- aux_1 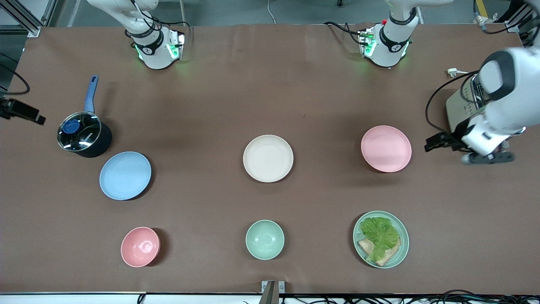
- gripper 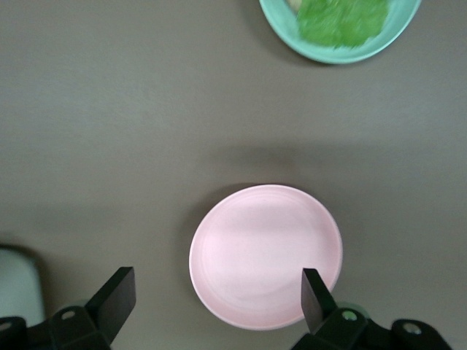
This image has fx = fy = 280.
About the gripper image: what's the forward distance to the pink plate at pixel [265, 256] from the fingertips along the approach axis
22.0 centimetres

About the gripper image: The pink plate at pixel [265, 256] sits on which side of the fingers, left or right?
right

